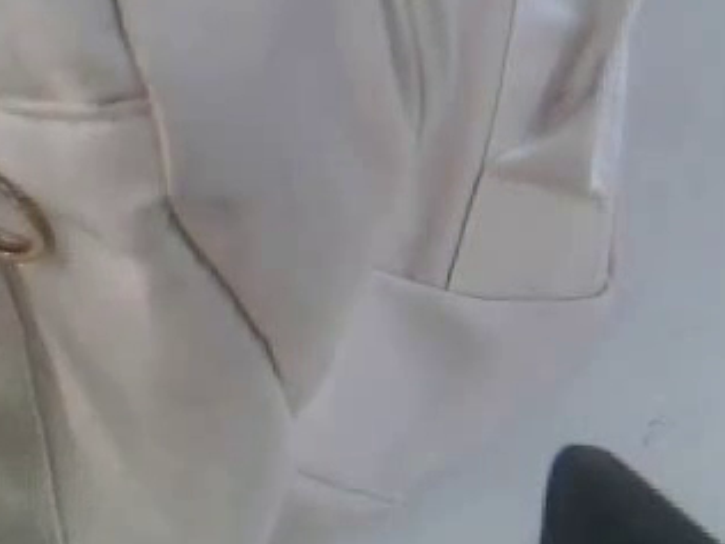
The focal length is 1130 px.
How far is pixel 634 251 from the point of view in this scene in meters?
0.32

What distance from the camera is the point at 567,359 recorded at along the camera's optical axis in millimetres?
312

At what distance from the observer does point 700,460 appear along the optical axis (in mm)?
307

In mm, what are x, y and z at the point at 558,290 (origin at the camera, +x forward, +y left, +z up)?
(303, -51, -5)

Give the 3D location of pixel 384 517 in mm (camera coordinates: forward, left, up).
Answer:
(316, -6, -67)

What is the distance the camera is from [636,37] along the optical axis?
1.064ft

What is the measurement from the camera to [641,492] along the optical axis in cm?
10.8

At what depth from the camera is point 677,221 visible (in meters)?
0.32

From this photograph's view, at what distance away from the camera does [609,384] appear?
31.3 cm

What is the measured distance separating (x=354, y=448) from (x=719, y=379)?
9.7 cm

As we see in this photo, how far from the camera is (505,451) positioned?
0.31 meters

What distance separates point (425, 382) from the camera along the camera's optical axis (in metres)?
0.30

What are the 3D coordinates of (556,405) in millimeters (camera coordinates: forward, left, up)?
(314, -52, -36)
